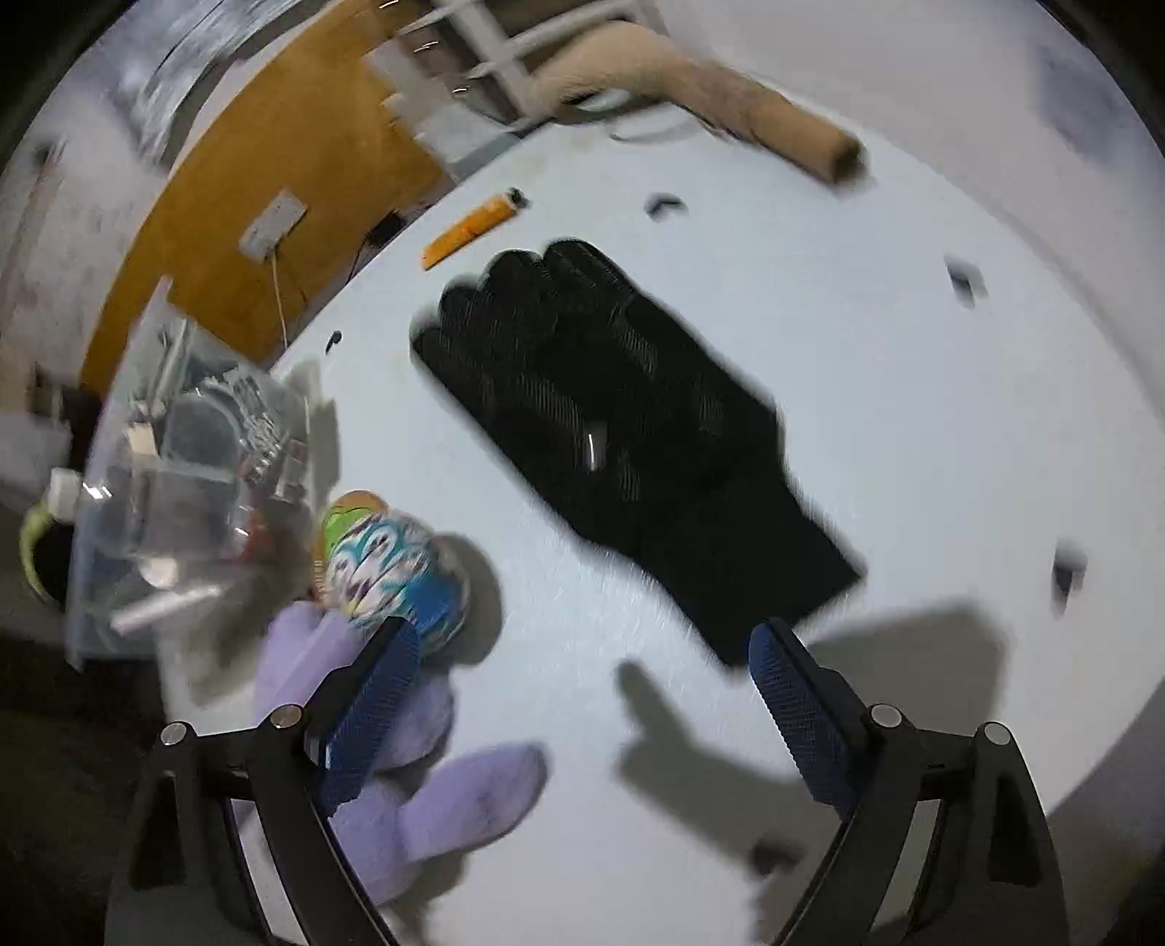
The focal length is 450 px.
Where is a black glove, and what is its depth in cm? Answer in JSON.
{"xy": [645, 444], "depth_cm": 19.3}
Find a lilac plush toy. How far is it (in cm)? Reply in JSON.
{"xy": [471, 800], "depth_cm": 17.7}
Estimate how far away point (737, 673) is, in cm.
18.0
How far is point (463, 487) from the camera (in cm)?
26.8
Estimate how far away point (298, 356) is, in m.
0.426
